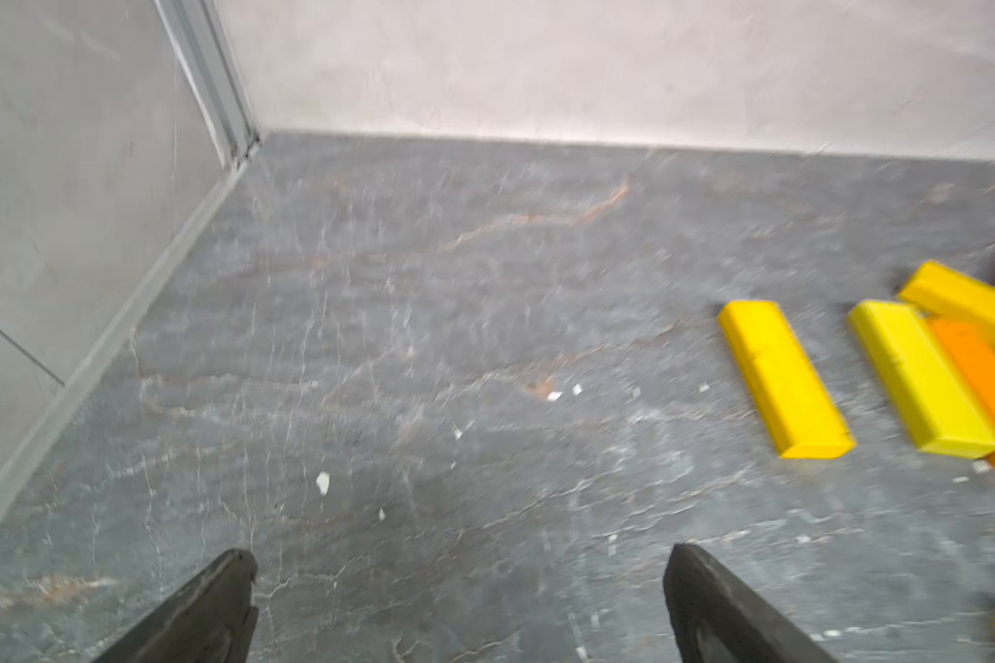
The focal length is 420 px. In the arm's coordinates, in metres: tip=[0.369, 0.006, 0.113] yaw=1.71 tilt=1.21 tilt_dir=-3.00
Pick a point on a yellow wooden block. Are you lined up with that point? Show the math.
Yellow wooden block: pixel (931, 285)
Spot straight below the gripper: (462, 656)
Error right in the picture ≈ 0.303 m
Error up in the picture ≈ 0.179 m
Picture right, in the arm's axes = (cos(yaw), sin(yaw)) = (cos(1.71), sin(1.71)) = (-0.139, 0.990)
Picture up, in the arm's axes = (-sin(yaw), cos(yaw)) = (-0.990, -0.139)
Move = error right × picture right + error up × picture up = 0.303 × (-0.139, 0.990) + 0.179 × (-0.990, -0.139) = (-0.219, 0.275) m
Target = tip + move = (0.369, 0.006) + (-0.219, 0.275) = (0.150, 0.281) m
Distance to move = √((-0.219)² + 0.275²) = 0.352 m
Lined up (within 0.02 m)? 0.352 ≥ 0.02, so no
